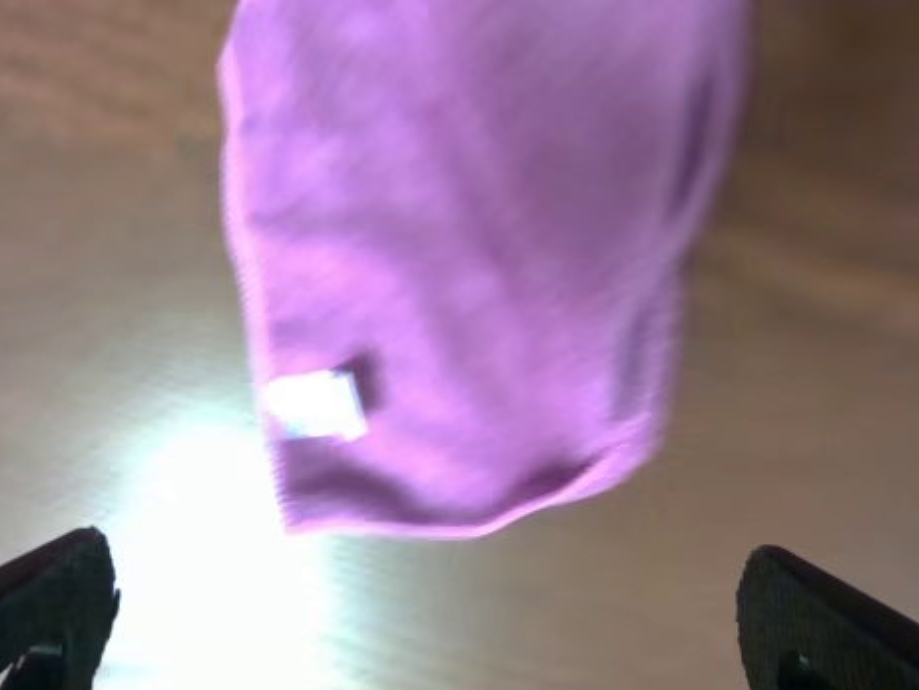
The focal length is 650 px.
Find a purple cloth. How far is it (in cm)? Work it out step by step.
Location: (479, 146)
Edge pixels: (238, 269), (680, 269)
Size in pixels = 680 - 238 = 442 px
Real size ≈ 15.3 cm
Distance = focal length × real size / size in pixels = 650 × 15.3 / 442 = 22.5 cm
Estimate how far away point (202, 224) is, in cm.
22.6
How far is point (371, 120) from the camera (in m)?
0.22
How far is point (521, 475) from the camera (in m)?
0.23
